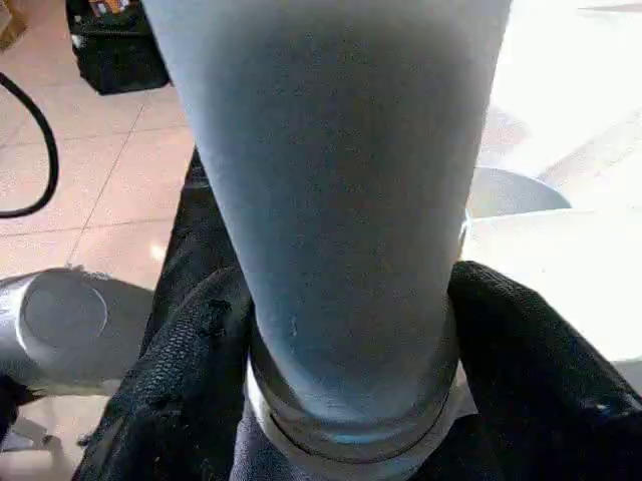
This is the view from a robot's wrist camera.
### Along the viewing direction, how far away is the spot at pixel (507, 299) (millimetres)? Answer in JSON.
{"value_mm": 79}

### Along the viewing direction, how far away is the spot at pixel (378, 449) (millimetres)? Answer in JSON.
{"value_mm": 95}

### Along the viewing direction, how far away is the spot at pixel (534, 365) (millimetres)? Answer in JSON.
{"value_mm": 67}

